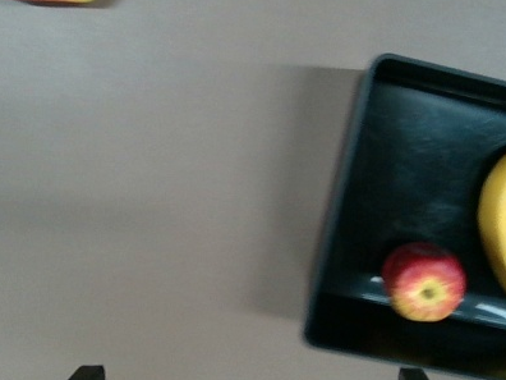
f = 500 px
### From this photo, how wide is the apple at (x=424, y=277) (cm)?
7.2 cm

